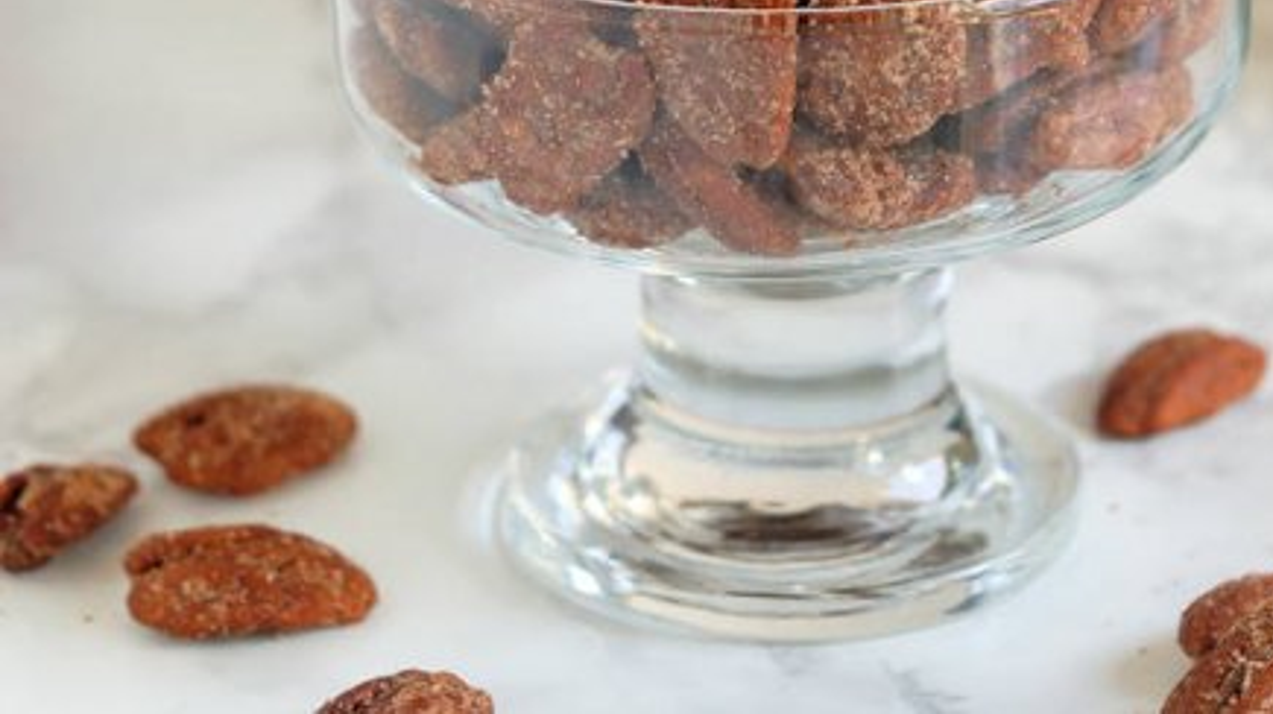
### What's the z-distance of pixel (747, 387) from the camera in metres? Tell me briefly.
Its depth is about 0.653 metres.

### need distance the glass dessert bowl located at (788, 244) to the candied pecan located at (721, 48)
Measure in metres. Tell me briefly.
0.025 metres

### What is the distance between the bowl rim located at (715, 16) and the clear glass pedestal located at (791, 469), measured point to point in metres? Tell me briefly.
Somewhere around 0.078 metres.

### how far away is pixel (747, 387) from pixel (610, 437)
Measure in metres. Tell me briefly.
roughly 0.023 metres

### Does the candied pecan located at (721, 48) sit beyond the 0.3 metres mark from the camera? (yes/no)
Yes

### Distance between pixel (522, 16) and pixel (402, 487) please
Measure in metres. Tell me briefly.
About 0.087 metres apart.

